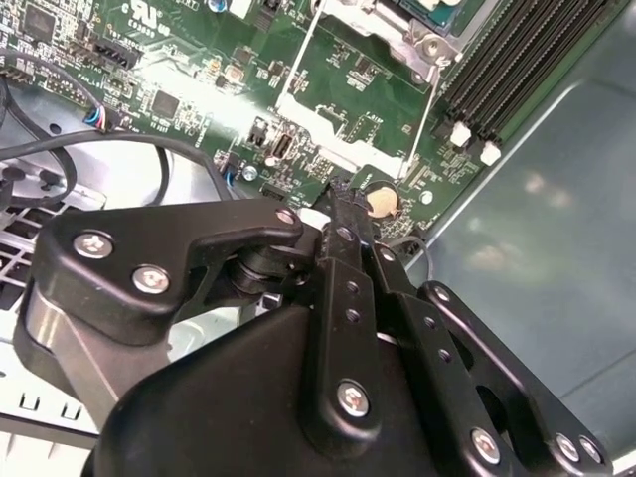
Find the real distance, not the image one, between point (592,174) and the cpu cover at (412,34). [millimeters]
Just about 97 mm.

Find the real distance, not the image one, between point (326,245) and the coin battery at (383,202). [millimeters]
Just about 114 mm.

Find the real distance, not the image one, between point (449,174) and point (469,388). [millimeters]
Just about 162 mm.

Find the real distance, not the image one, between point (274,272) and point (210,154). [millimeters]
Just about 118 mm.

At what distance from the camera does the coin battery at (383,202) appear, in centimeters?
About 22 cm.

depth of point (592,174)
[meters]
Approximately 0.16 m.

